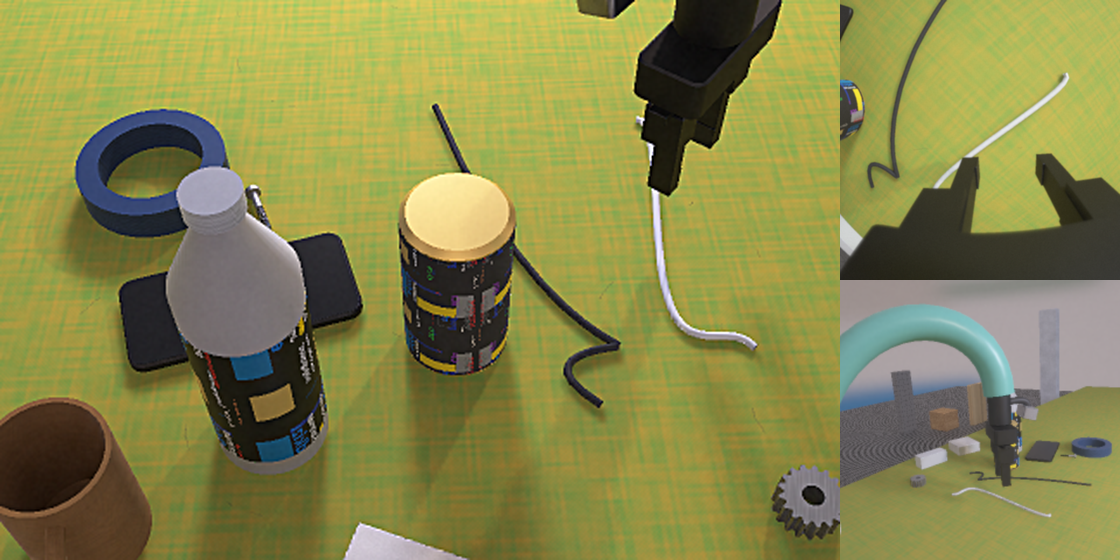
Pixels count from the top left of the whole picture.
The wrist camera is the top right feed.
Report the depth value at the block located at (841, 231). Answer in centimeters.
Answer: Roughly 19.8 centimeters.
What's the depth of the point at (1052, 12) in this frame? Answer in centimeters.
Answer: The point at (1052, 12) sits about 13.8 centimeters away.
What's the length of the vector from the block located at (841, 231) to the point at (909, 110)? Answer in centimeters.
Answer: Estimated: 23.8 centimeters.
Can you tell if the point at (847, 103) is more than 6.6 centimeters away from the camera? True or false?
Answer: True
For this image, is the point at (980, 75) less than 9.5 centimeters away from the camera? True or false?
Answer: False
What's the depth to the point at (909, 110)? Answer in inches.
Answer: Estimated at 6.7 inches.
